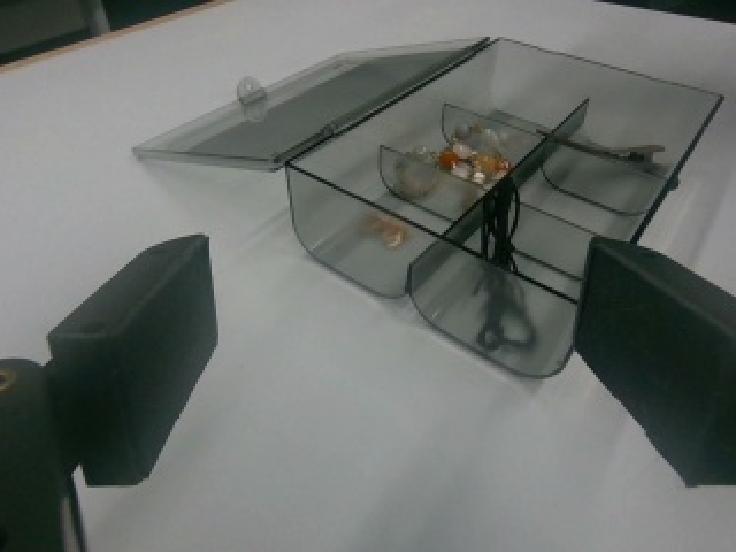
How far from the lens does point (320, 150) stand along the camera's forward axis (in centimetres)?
20.6

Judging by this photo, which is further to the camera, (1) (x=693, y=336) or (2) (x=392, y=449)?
(2) (x=392, y=449)

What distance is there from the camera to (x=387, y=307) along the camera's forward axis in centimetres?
20.1

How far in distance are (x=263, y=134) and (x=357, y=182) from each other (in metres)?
0.086

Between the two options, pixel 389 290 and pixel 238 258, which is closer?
pixel 389 290

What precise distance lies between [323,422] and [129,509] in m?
0.061

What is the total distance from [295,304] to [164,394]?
0.402 ft

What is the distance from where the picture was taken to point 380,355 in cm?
18.5

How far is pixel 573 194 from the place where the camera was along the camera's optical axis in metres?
0.255

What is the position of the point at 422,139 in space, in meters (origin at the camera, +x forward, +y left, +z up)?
(0.269, -0.029, 0.074)

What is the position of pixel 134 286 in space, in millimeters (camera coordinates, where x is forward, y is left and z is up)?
(78, 37, -2)

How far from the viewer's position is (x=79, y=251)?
0.727 feet

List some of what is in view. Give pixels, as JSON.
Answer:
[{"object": "black cord", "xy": [504, 316]}]

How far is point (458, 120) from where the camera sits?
0.893ft

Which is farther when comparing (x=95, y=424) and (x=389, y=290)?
(x=389, y=290)

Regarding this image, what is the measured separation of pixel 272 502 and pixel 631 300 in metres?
0.112

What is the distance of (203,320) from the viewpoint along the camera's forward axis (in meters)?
0.095

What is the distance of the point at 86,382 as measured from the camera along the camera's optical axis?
0.066 meters
